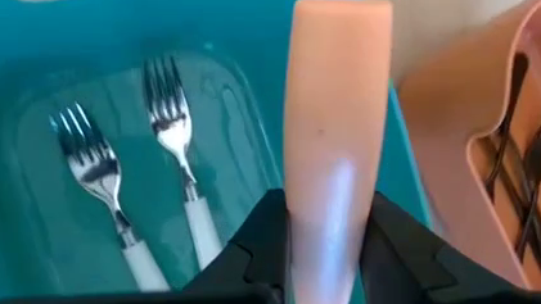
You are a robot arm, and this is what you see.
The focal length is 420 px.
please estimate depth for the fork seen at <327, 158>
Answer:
8.3 cm.
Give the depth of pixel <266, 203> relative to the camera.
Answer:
9.6 cm.
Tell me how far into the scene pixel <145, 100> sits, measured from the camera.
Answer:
25.1 cm.
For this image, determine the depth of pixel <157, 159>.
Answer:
25.4 cm.
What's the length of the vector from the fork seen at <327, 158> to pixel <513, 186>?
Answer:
31.8 cm.
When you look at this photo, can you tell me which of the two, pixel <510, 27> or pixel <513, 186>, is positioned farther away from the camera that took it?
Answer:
Pixel <513, 186>.
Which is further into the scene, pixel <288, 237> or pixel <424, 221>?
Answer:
Pixel <424, 221>.
